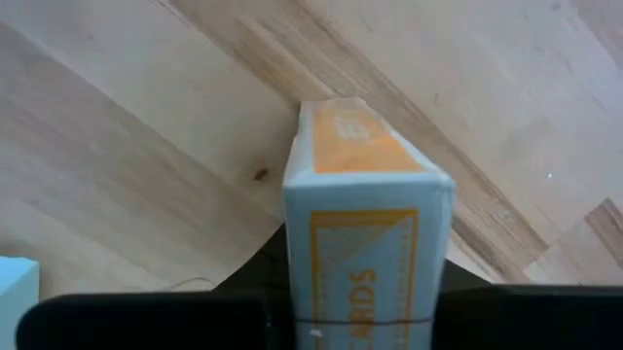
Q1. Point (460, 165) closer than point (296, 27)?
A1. No

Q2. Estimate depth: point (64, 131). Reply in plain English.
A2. The camera is 92 millimetres from point (64, 131).

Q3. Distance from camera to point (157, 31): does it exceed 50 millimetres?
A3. Yes

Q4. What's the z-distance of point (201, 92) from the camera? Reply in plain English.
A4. Somewhere near 93 millimetres.

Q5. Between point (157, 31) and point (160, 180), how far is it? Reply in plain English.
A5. About 44 millimetres apart.

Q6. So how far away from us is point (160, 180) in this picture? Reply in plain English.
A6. 100 millimetres or so.

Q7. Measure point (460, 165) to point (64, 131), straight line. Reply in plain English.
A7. Just about 127 millimetres.

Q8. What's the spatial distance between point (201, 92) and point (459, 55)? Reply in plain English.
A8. roughly 79 millimetres

